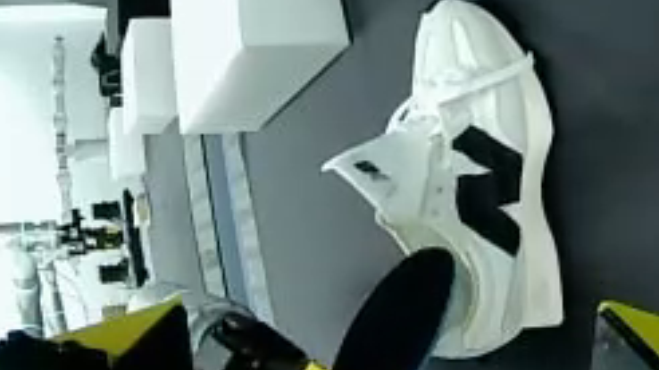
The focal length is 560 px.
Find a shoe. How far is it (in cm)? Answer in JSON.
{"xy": [451, 178], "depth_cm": 40.5}
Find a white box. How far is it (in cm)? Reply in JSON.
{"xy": [255, 4], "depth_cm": 63.1}
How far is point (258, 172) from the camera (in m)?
0.997
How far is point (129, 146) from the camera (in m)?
2.587
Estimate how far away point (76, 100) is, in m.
4.212
